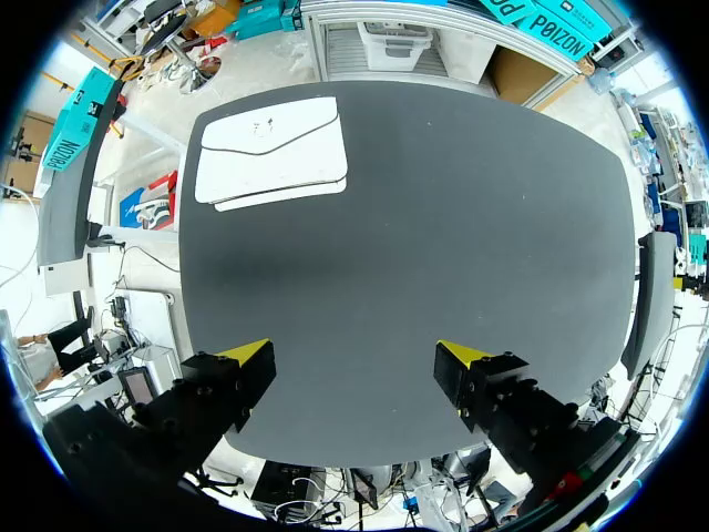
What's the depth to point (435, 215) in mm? around 317 millimeters
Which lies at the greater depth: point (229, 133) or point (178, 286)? point (178, 286)
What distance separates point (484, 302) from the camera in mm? around 322 millimeters
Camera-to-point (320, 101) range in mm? around 252 millimeters
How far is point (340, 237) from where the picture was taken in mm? around 319 millimeters
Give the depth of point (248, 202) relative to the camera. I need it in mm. around 314 millimeters
